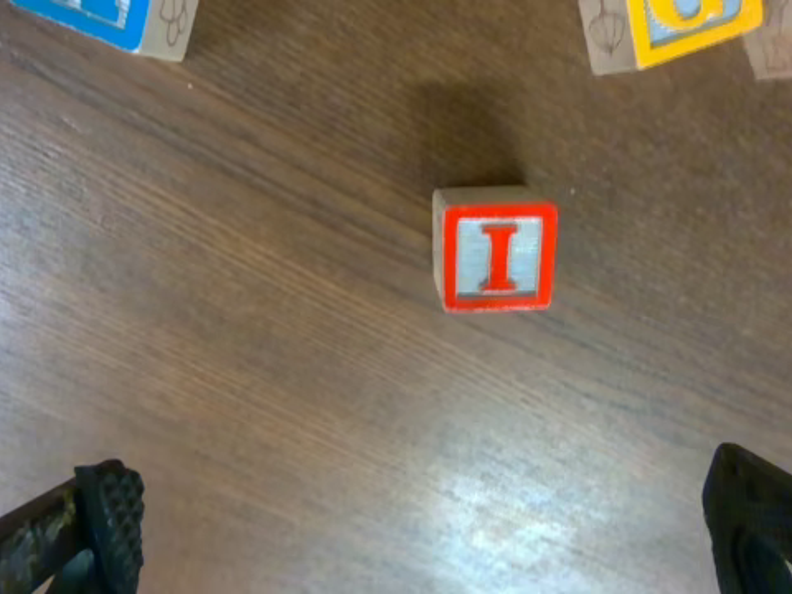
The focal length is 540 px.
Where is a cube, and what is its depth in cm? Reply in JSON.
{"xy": [642, 32], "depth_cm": 12.6}
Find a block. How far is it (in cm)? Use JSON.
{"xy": [492, 221], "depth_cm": 14.0}
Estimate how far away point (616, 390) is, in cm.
19.3
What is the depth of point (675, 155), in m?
0.166
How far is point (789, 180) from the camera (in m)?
0.169
